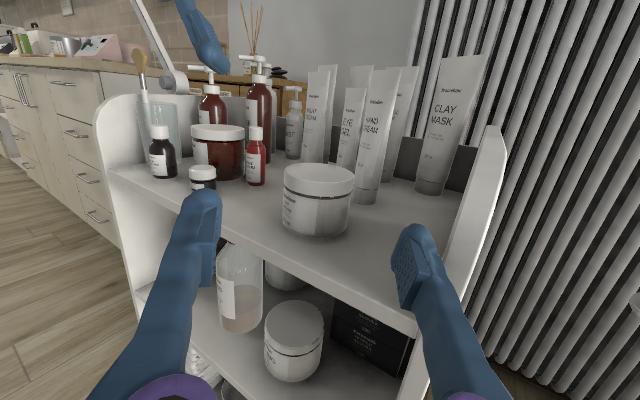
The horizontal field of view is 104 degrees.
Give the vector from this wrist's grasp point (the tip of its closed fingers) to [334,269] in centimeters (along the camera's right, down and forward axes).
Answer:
(1.6, 4.2, 7.5)

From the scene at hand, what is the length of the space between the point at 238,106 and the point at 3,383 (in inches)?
39.74

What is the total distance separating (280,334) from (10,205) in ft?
7.555

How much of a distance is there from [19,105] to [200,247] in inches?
86.24

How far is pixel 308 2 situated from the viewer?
0.911 metres

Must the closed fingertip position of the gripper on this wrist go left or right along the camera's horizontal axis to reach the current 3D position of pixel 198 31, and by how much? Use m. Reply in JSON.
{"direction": "left", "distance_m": 0.088}

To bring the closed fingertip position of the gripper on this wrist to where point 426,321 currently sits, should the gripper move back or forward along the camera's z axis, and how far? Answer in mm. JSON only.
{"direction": "back", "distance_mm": 40}

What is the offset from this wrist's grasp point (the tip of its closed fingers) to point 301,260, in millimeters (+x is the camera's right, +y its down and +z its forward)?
(-12, 36, 83)

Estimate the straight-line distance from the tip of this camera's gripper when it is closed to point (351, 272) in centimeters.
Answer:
9.1

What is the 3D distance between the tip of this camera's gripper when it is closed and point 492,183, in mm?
102

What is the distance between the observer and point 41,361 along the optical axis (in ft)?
2.491

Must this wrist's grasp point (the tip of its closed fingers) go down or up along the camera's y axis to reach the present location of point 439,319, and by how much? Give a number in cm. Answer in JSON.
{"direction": "down", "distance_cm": 2.5}

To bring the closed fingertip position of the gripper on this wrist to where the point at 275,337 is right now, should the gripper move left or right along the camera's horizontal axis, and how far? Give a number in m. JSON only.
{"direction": "left", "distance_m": 0.056}

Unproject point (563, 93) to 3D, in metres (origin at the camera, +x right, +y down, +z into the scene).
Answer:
(0.515, -0.225, 0.531)

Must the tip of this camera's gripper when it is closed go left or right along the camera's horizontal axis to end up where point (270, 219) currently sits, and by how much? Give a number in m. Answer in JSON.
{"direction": "left", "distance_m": 0.052}

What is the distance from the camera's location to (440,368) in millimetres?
76

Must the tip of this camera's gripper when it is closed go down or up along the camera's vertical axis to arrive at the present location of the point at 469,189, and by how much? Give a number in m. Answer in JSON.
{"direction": "up", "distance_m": 0.022}

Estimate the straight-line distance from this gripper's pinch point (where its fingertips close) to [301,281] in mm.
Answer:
415

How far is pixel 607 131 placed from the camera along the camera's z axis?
53.8 centimetres

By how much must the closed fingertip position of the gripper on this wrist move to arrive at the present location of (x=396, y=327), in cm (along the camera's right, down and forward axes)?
(5.8, 7.4, 4.2)
